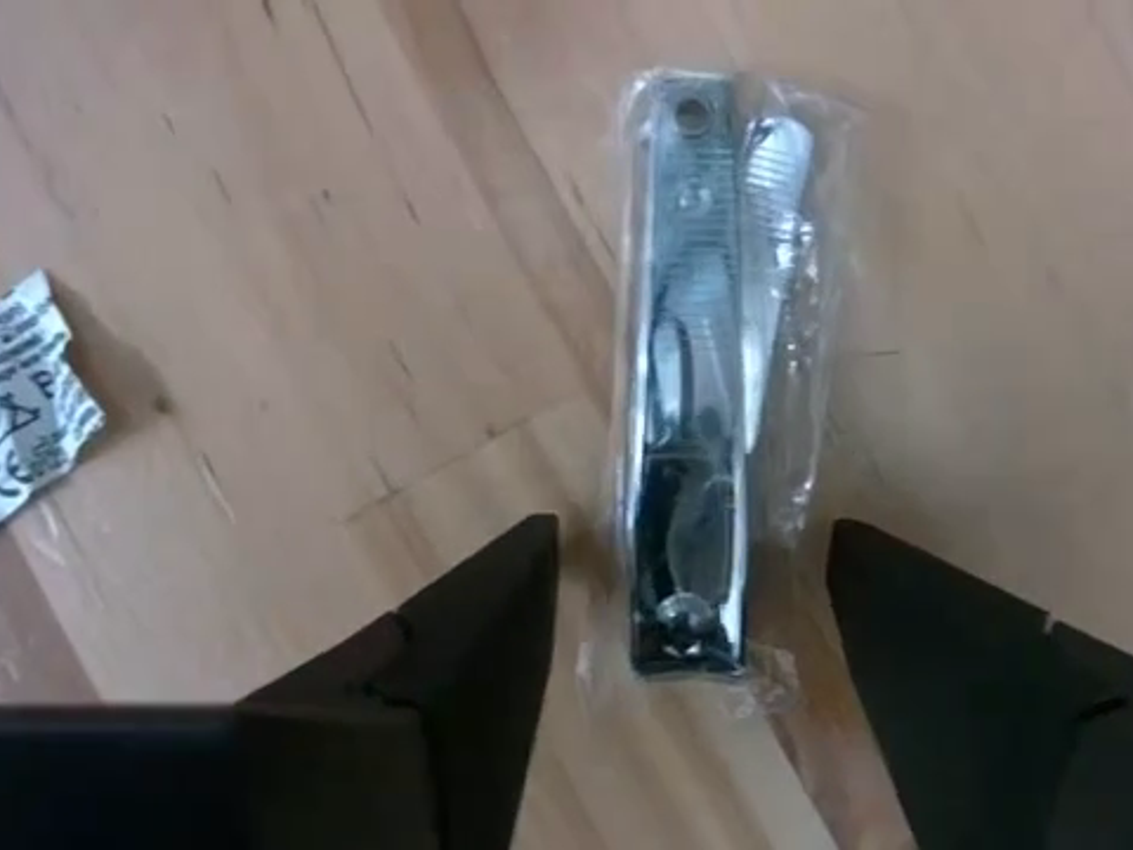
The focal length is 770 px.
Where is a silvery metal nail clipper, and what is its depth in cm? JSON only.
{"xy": [723, 232], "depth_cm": 10.4}
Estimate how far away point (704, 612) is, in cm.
9.9
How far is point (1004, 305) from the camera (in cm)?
10.6
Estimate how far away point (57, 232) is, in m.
0.112
